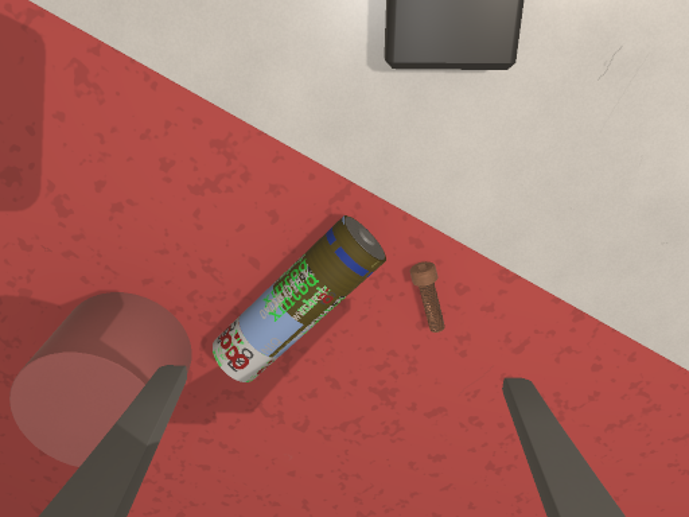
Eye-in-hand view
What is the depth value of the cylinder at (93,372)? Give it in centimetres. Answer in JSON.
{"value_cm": 18.1}
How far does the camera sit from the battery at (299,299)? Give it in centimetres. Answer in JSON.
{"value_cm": 19.0}
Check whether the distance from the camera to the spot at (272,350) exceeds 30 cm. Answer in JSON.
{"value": false}
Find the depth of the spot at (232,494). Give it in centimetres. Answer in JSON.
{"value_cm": 25.9}
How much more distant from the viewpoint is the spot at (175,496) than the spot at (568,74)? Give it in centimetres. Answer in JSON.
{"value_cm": 8.4}
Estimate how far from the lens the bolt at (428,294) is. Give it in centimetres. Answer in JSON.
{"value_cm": 20.3}
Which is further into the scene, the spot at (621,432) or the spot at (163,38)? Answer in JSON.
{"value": "spot at (621,432)"}
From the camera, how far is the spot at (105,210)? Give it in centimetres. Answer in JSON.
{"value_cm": 19.9}
